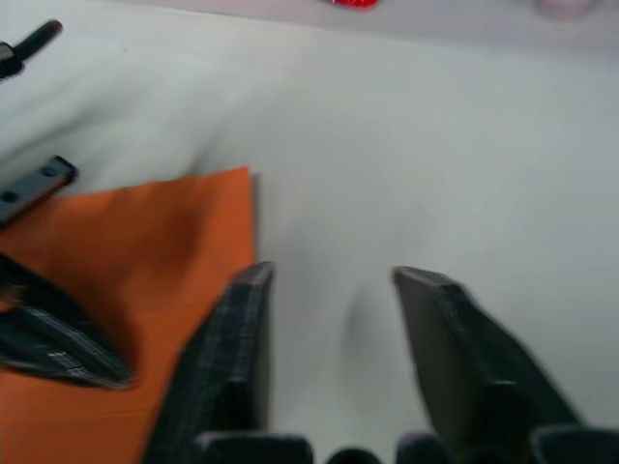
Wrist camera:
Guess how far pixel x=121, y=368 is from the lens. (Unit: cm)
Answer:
~13.7 centimetres
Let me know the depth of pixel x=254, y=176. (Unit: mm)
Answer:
~180 millimetres
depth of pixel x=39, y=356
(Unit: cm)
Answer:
~12.9 centimetres
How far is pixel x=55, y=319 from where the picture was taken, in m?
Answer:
~0.133 metres
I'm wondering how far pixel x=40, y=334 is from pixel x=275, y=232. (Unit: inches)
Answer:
~3.6 inches
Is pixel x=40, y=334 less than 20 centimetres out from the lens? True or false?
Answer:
true
